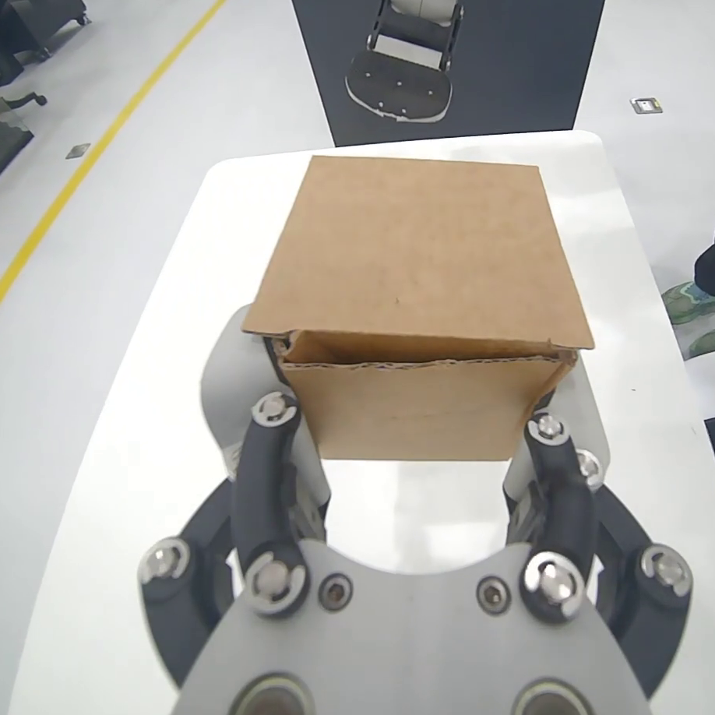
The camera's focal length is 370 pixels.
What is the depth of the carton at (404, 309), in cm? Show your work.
Physical size: about 8.2 cm
Edge pixels: (251, 305), (584, 315)
Size in pixels = sqrt((584 - 251)^2 + (315 - 305)^2) = 333 px
Depth = focal length * physical size / size in pixels = 370 * 8.2 / 333 = 9.1 cm
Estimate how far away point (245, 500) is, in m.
0.07
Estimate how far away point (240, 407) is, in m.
0.09
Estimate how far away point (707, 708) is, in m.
0.22
